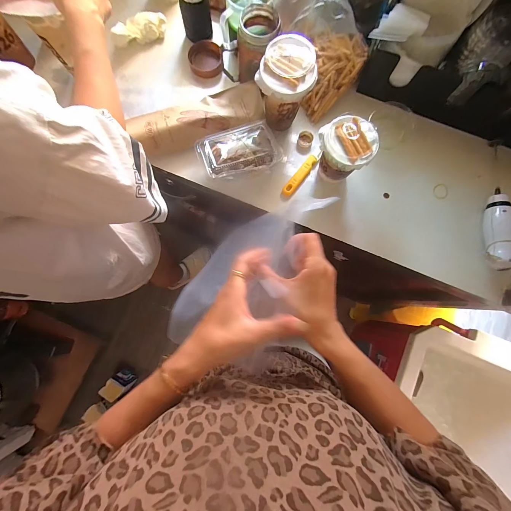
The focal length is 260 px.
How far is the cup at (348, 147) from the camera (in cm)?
48.2
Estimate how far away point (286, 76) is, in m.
0.424
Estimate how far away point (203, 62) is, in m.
0.545
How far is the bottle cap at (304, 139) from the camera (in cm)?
54.5
